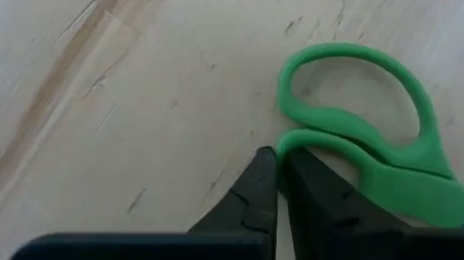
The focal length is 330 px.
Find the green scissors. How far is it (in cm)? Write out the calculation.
Location: (409, 183)
Endpoints: (278, 83), (447, 159)
Span in the image = sqrt((447 - 278)^2 + (159 - 83)^2) = 185 px
Physical span ≈ 6.0 cm
Depth = focal length * physical span / span in the image = 330 * 6.0 / 185 = 10.7 cm
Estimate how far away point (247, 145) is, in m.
0.107
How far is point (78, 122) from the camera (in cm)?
10.2
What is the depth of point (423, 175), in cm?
10.5
